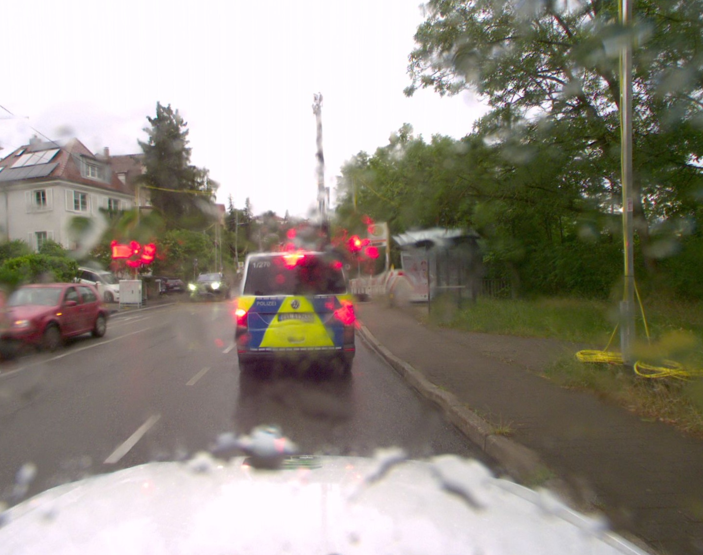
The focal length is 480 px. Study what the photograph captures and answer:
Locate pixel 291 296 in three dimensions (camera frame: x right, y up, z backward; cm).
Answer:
(-94, -29, -704)

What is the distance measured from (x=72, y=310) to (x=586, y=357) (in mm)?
9733

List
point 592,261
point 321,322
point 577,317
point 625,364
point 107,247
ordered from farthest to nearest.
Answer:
point 107,247
point 592,261
point 577,317
point 321,322
point 625,364

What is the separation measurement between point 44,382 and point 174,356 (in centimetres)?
271

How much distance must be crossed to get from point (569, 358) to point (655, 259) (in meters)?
11.5

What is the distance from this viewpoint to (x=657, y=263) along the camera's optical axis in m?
17.2

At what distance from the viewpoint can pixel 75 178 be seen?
1288 inches

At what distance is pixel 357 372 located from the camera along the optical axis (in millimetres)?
7246

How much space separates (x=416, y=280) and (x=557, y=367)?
13.2 metres

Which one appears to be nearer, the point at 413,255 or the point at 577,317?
the point at 577,317

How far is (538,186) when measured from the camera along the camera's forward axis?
1332cm

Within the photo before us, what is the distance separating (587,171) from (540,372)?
7.94m

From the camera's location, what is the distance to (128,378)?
6.82 meters

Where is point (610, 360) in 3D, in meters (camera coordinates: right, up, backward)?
(2.85, -0.93, -5.97)

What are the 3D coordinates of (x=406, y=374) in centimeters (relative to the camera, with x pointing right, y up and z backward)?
(74, -141, -730)

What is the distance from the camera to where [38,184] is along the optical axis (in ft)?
103

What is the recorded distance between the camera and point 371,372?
7.63 metres

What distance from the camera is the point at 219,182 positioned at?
63.1 meters

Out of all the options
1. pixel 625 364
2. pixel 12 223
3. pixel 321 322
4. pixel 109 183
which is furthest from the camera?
pixel 109 183

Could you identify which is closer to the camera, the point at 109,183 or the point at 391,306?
the point at 391,306

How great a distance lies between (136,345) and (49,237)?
90.3ft

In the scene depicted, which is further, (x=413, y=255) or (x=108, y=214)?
(x=108, y=214)

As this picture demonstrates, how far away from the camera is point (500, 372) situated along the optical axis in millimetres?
7028
